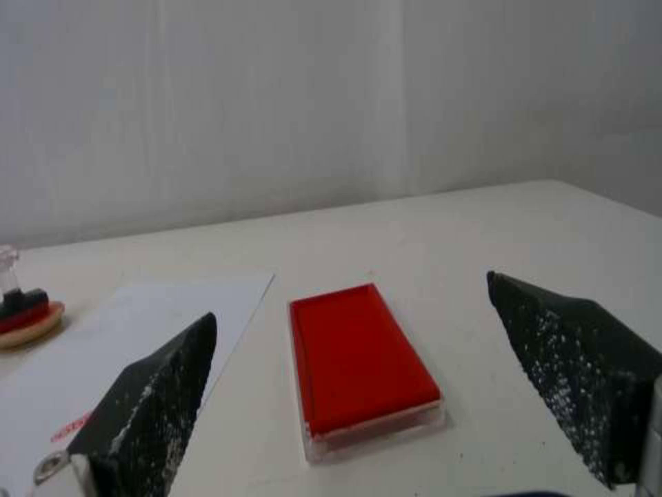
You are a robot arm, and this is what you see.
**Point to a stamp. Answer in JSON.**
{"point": [17, 297]}

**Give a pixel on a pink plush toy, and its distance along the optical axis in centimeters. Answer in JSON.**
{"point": null, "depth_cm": null}

